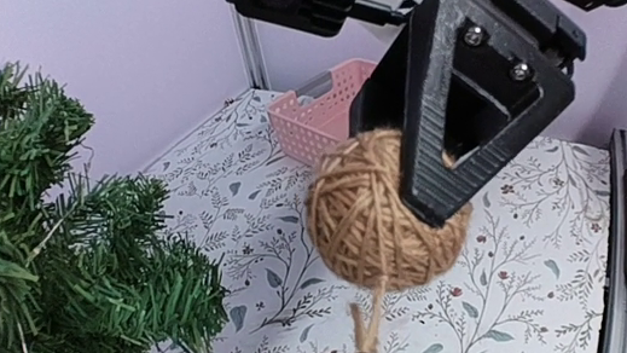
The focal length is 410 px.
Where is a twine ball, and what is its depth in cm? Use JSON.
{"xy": [371, 241], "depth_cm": 11.3}
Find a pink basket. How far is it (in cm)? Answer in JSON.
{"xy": [303, 127], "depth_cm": 54.9}
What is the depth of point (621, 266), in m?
0.386
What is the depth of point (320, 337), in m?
0.381
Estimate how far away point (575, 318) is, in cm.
35.3
